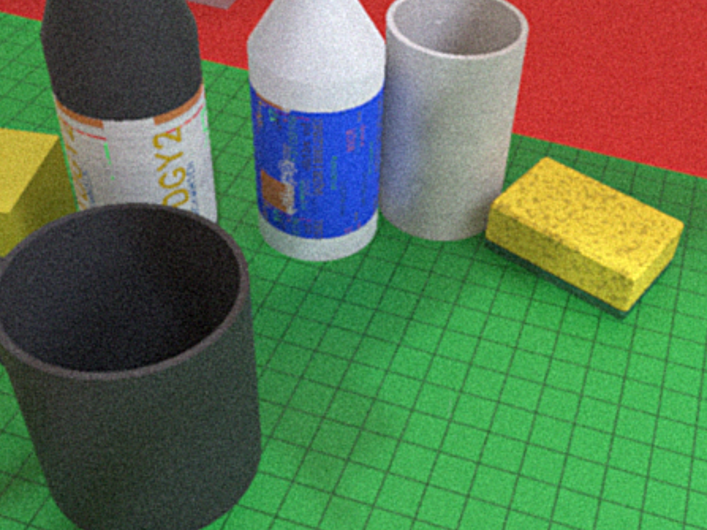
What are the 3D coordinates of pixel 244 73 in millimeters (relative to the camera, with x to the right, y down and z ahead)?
(-69, -122, 625)

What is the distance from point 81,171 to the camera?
0.411 m

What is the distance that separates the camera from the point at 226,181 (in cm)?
54.4

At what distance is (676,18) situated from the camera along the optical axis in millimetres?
2529

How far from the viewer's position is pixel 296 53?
0.424 meters

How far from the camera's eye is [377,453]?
41.1cm

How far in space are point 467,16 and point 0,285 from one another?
0.887 feet

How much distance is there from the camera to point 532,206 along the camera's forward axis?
48.6 centimetres

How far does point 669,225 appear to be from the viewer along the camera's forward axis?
47.8 centimetres

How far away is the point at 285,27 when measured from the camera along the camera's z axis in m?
0.424

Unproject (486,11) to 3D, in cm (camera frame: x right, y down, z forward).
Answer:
(6.7, -12.8, 48.6)

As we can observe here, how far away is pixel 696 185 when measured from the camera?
0.553 meters

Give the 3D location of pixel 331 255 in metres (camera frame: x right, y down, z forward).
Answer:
(-0.011, -0.005, 0.497)

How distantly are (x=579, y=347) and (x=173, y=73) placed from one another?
0.740ft
